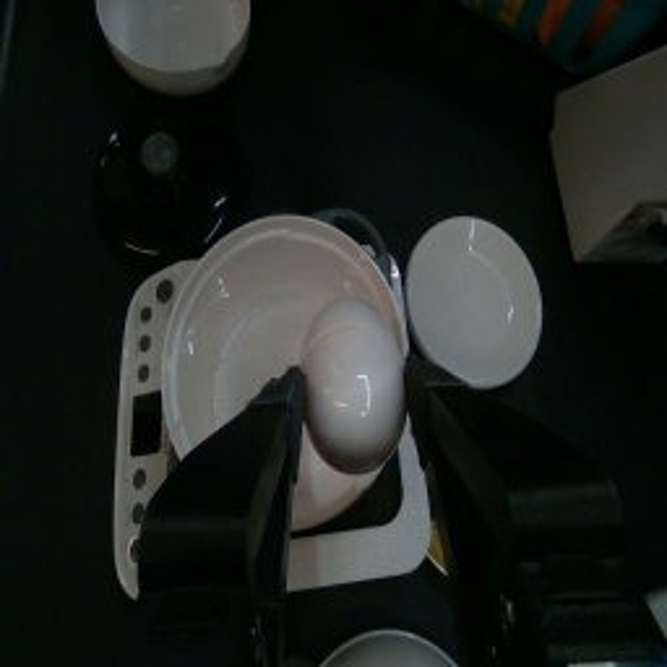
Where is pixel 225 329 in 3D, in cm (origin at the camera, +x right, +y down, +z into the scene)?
(-6.6, -0.1, 24.5)

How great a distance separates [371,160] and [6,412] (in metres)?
0.288

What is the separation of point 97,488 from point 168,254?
11.9 cm

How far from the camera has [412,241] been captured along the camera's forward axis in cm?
31.8

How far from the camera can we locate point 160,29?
1.100 ft

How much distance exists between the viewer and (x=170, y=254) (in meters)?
0.276

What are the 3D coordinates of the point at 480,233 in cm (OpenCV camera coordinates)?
(11.3, -5.8, 31.9)

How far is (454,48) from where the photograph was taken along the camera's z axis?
38.4 centimetres

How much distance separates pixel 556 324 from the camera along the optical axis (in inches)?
12.29

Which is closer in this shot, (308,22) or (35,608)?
(35,608)

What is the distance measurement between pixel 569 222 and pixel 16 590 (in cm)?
42.6

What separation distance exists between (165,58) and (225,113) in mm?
58

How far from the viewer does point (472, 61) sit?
38.2 centimetres

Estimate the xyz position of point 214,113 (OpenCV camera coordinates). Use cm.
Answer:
(-9.8, -13.3, 33.1)

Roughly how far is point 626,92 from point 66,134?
414 millimetres

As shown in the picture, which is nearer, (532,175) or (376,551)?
(376,551)

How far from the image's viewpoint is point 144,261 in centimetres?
28.0

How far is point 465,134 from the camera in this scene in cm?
35.3

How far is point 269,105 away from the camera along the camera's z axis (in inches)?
13.40

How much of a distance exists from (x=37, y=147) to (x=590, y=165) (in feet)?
1.394
